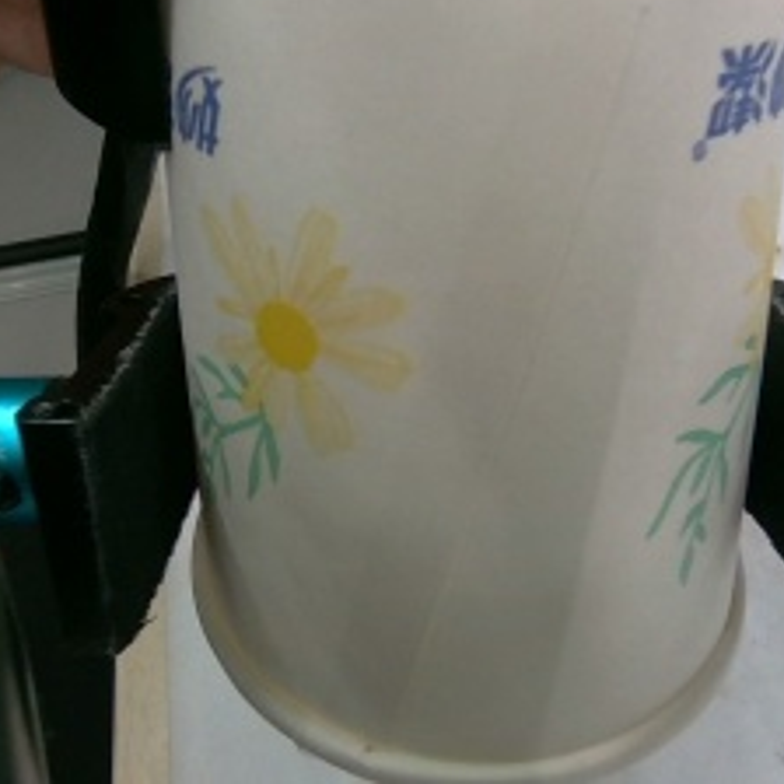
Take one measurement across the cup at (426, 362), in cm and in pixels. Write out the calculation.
Real span ≈ 6.3 cm
Opposite edges: (187, 362), (761, 362)
Span in pixels = 761 − 187 = 574 px
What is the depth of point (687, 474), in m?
0.080
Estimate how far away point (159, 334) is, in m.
0.097
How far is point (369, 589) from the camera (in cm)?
8.1
